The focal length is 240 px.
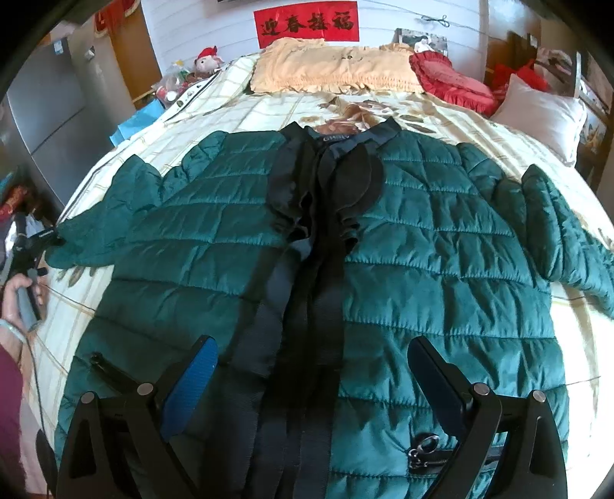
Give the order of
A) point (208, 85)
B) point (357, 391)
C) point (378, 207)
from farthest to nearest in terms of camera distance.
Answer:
point (208, 85)
point (378, 207)
point (357, 391)

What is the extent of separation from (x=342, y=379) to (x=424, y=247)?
0.119 meters

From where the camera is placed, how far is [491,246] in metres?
0.162

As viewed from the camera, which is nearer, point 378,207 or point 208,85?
point 378,207

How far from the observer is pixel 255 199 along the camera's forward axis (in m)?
0.219

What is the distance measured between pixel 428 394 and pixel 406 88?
94.3cm

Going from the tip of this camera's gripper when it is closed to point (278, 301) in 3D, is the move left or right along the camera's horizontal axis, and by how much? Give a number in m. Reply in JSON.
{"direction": "left", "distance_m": 0.020}

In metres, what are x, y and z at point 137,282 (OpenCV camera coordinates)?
(-0.159, 0.009, 0.178)

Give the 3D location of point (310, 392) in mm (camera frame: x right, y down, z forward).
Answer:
(1, 67, 121)

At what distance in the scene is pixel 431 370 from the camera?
0.267 feet

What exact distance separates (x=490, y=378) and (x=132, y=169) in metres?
0.445

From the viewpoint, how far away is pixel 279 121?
0.401m

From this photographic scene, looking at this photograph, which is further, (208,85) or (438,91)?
(208,85)

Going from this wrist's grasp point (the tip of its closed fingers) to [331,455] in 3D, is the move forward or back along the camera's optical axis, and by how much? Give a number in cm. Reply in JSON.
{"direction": "back", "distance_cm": 3.3}

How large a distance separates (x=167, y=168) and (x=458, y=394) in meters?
0.503

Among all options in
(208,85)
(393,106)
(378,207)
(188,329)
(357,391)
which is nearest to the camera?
(357,391)

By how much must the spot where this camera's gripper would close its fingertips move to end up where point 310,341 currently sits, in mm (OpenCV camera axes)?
(0, 5, 10)

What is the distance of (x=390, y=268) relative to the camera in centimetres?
16.2

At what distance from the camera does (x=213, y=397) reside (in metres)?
0.115

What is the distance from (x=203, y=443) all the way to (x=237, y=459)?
2.1 cm

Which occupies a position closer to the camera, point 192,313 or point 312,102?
point 192,313

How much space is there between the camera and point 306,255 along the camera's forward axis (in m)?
0.171

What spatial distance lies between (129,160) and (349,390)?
401 millimetres

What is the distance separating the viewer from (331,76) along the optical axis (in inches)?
25.37

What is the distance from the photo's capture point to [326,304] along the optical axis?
0.149 m

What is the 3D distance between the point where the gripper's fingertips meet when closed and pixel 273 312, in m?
0.029

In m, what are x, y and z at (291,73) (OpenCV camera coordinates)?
(-0.068, -0.757, 0.663)
